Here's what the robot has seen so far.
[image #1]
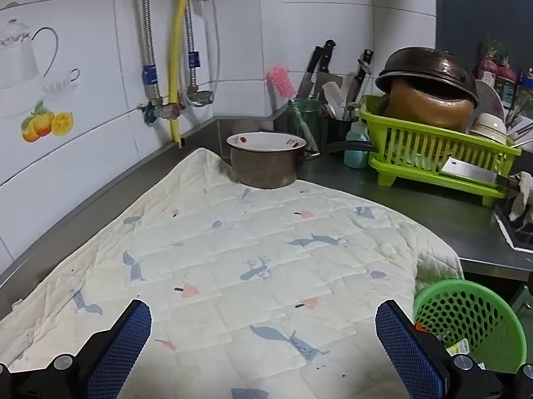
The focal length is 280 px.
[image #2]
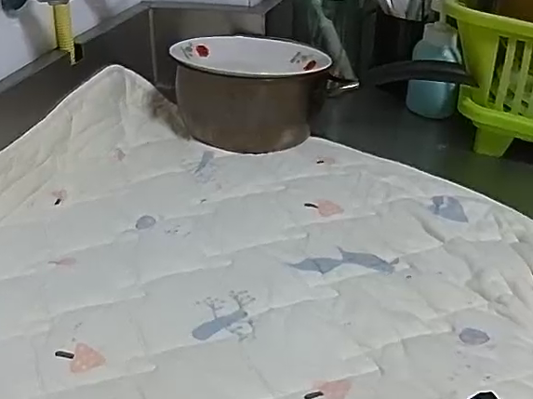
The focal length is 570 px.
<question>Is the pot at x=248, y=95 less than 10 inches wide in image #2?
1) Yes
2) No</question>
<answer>1)</answer>
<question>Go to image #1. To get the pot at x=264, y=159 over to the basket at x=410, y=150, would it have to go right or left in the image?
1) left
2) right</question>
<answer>2)</answer>
